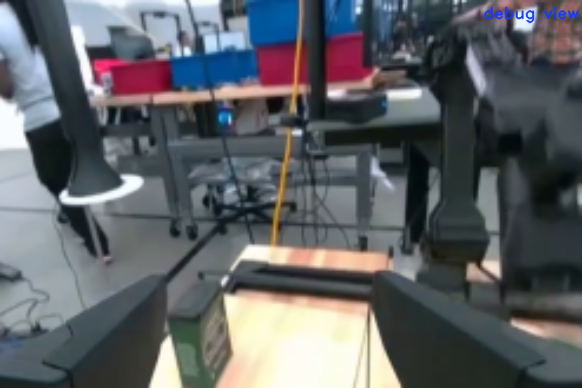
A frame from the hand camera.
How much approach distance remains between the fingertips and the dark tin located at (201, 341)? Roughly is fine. 0.17 m
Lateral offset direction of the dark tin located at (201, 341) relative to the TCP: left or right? left
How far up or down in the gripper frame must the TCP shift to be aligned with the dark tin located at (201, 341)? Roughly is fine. down 0.15 m
